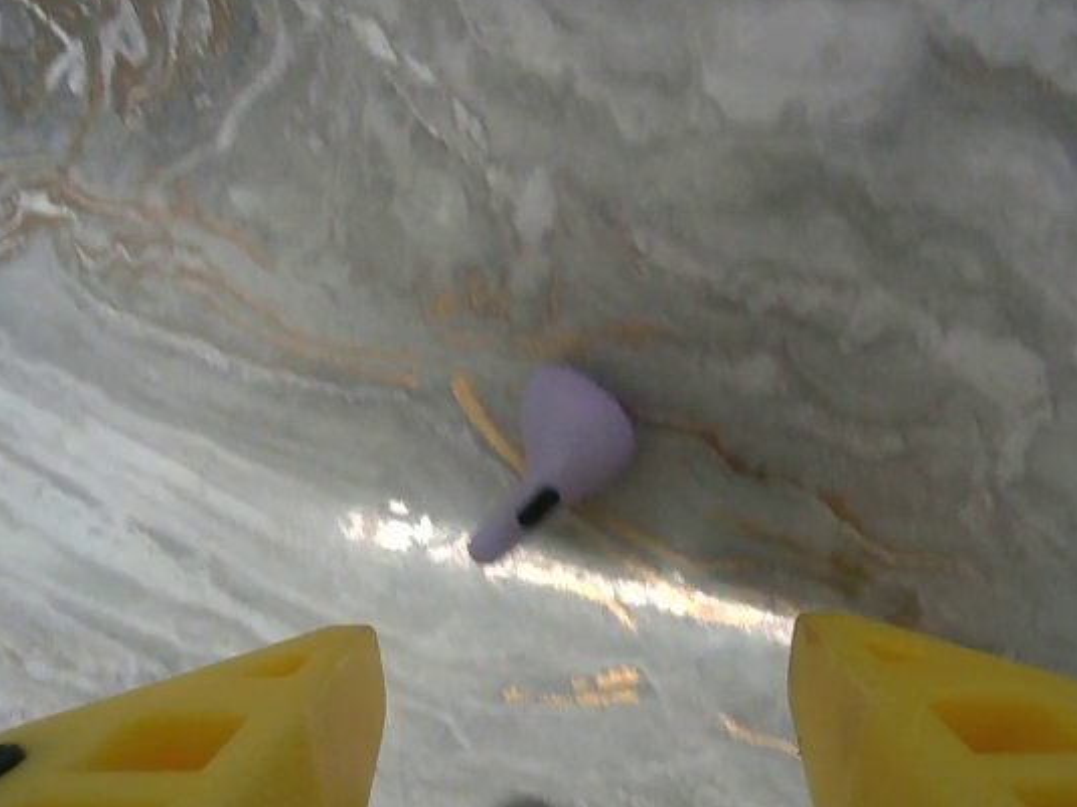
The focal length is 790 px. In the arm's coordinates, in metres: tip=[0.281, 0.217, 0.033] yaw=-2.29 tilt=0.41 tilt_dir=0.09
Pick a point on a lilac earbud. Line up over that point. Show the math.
Lilac earbud: pixel (570, 449)
Going straight down, the gripper lands at: (625, 584)
Offset right in the picture ≈ -0.004 m
Offset up in the picture ≈ 0.023 m
Picture right, in the arm's axes = (cos(yaw), sin(yaw)) = (cos(-2.29), sin(-2.29)) = (-0.659, -0.752)
Picture up, in the arm's axes = (-sin(yaw), cos(yaw)) = (0.752, -0.659)
Move = offset right × picture right + offset up × picture up = -0.004 × (-0.659, -0.752) + 0.023 × (0.752, -0.659) = (0.020, -0.012) m
New position = tip + move = (0.281, 0.217) + (0.020, -0.012) = (0.301, 0.205) m
Distance to move = √(0.020² + (-0.012)²) = 0.023 m
Lined up before the move (within 0.02 m)? 0.023 ≥ 0.02, so no
